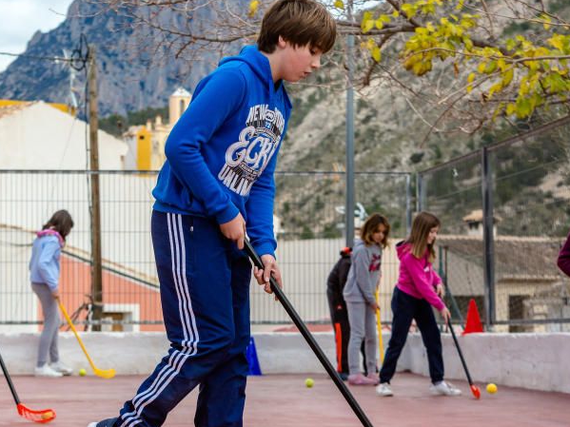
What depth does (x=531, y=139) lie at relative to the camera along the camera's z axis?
37.4 feet

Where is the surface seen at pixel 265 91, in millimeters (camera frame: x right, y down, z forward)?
(-76, -459, 4799)

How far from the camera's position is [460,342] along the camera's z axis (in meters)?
13.5

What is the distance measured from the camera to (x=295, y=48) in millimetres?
4796

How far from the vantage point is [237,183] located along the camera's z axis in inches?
189

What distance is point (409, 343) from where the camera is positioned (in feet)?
50.1

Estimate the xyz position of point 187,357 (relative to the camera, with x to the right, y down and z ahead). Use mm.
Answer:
(-355, 526, 4633)

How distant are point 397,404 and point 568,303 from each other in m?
1.77

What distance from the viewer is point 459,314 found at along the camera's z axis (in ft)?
44.8

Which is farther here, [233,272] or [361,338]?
[361,338]

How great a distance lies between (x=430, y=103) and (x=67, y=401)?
531 cm

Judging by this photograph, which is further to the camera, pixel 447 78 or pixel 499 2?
pixel 447 78

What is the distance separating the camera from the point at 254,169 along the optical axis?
484 cm

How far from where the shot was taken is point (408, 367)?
15267 millimetres

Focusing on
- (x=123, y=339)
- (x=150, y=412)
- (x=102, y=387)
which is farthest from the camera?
(x=123, y=339)

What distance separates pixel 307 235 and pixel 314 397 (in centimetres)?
442

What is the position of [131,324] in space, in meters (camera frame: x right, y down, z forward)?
(-1.82, 1.32, 15.04)

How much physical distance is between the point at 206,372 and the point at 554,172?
7.00m

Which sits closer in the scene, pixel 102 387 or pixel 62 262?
pixel 102 387

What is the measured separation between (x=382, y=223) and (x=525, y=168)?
1.50 meters

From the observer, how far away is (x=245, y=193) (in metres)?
4.84

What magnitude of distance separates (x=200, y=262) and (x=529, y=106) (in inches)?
252

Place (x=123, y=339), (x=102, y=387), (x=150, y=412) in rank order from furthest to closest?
(x=123, y=339) > (x=102, y=387) > (x=150, y=412)
